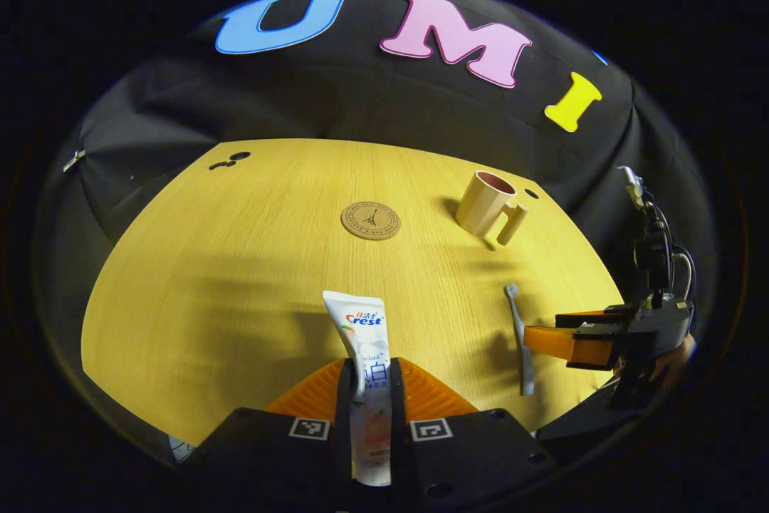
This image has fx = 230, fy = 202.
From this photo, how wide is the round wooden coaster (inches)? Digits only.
3.5
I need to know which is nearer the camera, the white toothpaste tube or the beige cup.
white toothpaste tube
